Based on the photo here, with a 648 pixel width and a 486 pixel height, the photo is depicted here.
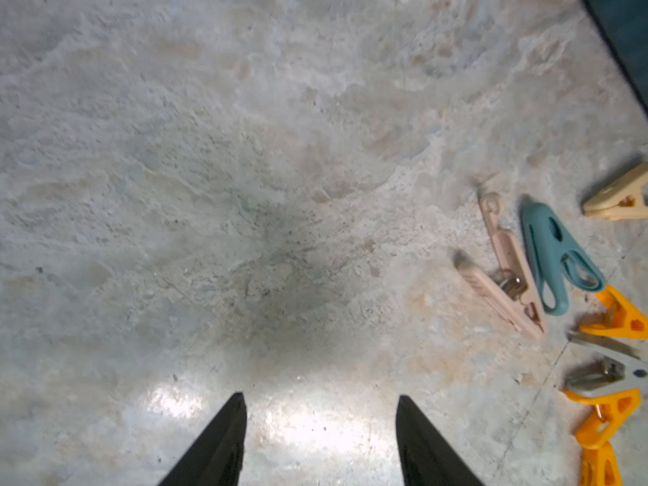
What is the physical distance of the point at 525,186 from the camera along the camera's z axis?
0.162 metres

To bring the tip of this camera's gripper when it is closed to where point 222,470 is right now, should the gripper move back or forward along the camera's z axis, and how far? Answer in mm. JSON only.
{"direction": "back", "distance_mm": 24}

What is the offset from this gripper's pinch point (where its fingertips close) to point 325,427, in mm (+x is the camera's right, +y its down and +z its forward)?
(2, 34, 39)

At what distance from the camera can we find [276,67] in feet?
0.444

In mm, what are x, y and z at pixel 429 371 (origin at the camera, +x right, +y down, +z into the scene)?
(57, 65, 146)

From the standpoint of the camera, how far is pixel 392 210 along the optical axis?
14.5cm

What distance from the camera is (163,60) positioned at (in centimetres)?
12.5

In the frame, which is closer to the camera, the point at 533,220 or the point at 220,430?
the point at 220,430

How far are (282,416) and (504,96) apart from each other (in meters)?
0.203

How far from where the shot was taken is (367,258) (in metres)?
0.141

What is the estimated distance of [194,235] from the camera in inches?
4.92

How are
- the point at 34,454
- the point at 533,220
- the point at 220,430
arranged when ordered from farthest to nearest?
the point at 533,220 → the point at 34,454 → the point at 220,430

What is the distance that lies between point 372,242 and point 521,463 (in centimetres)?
14.8

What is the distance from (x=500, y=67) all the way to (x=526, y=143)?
0.044 meters

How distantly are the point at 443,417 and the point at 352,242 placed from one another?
0.332 feet

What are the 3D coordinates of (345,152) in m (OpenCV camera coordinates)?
(0.011, -0.043, 0.141)

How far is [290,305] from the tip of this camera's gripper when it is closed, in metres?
0.047

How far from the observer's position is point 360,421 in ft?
0.449

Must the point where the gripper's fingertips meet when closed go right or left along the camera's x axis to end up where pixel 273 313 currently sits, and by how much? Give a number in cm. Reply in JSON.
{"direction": "left", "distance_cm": 2.3}

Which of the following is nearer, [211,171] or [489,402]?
[211,171]

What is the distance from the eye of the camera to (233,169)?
13.0 cm

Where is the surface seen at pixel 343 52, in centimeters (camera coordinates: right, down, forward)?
(1.0, -9.3, 14.2)

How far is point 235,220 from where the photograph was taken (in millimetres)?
129

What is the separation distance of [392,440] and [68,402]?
150 mm

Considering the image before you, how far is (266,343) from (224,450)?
5.9 centimetres

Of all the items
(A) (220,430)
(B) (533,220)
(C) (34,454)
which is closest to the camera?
(A) (220,430)

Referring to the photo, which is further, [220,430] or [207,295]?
[207,295]
